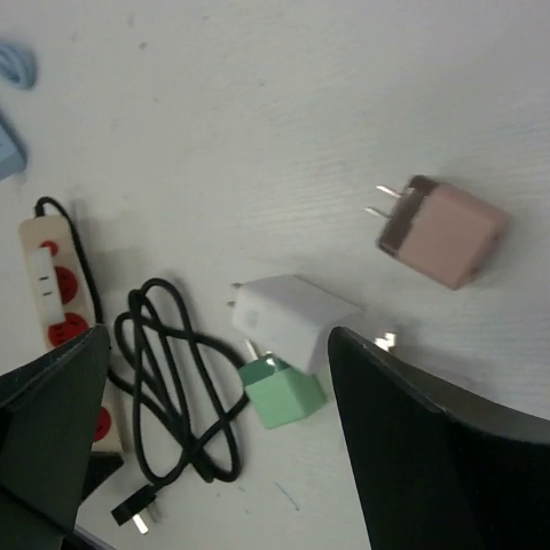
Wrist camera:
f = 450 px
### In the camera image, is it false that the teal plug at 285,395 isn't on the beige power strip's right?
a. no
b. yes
b.

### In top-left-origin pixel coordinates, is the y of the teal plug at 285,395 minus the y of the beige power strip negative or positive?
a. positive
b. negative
a.

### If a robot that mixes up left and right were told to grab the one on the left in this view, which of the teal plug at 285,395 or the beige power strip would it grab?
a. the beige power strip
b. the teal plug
b.

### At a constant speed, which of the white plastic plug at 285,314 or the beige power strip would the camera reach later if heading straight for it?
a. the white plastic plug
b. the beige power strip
b.

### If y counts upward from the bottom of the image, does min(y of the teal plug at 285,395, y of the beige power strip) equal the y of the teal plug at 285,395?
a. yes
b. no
a.

